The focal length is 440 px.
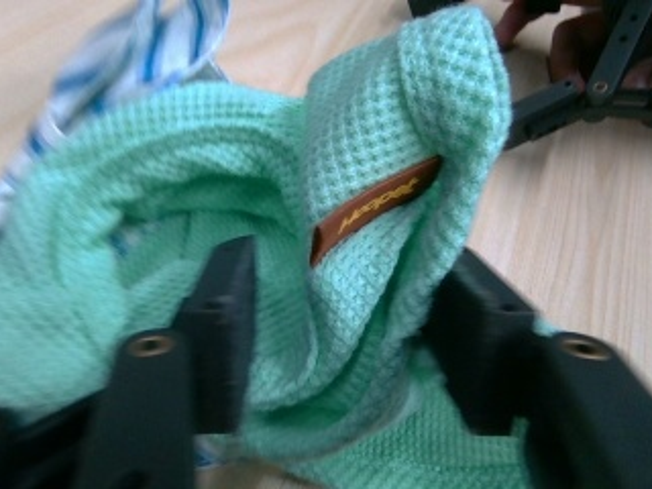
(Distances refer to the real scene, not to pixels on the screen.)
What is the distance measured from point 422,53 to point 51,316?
80mm

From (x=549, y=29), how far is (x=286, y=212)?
0.30 meters

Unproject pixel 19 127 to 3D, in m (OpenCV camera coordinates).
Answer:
(-0.104, -0.040, 0.143)

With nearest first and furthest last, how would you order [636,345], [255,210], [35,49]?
[255,210] < [35,49] < [636,345]

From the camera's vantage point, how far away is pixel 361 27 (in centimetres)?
24.0

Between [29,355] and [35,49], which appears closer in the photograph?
[29,355]

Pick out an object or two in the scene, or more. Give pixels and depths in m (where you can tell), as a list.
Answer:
- blue-striped white cloth (86, 78)
- mint waffle cloth (174, 223): 0.112 m
- small brown label (375, 206): 0.081 m

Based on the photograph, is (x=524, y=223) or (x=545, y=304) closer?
(x=545, y=304)

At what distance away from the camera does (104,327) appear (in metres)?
0.08

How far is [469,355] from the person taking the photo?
0.08 meters

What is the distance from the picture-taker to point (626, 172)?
0.25 meters

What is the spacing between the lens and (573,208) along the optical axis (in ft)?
0.71

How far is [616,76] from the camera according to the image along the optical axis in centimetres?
18.2

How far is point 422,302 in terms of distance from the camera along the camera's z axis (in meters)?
0.09

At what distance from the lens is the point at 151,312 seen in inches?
3.59

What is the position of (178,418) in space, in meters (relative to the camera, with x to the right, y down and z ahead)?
(-0.018, 0.021, 0.053)

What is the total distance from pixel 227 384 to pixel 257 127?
5.1 centimetres

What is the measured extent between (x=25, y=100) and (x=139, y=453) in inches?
5.95
